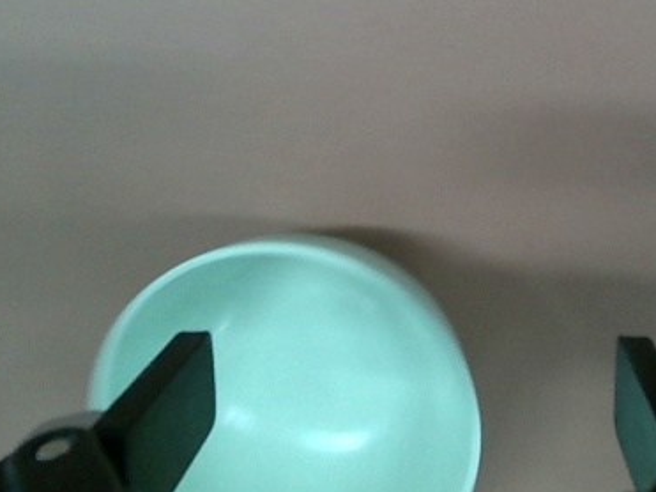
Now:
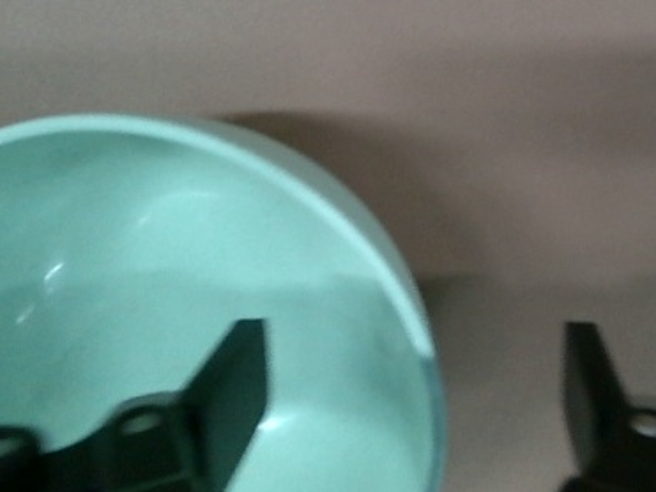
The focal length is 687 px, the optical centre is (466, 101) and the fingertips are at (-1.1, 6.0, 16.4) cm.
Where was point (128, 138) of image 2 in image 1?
[265, 258]
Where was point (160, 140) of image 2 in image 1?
[283, 257]
